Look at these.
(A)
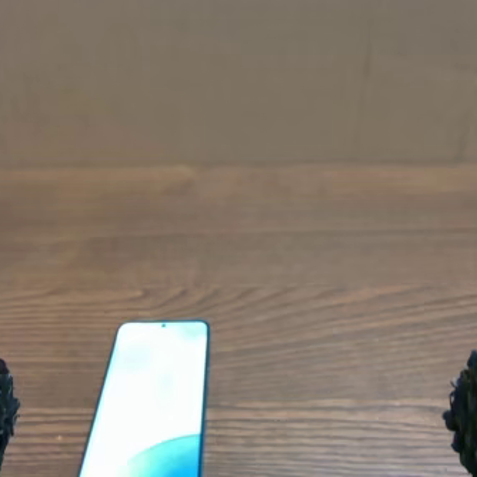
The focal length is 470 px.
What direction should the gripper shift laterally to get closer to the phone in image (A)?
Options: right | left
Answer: left
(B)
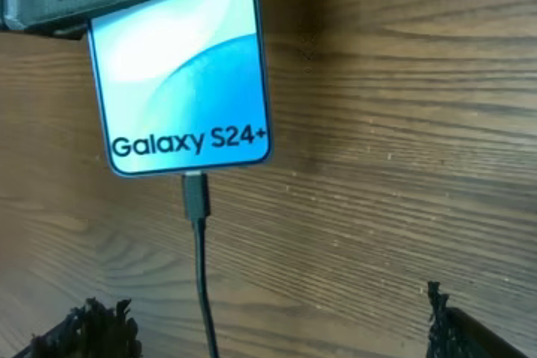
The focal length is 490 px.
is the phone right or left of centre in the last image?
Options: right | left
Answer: left
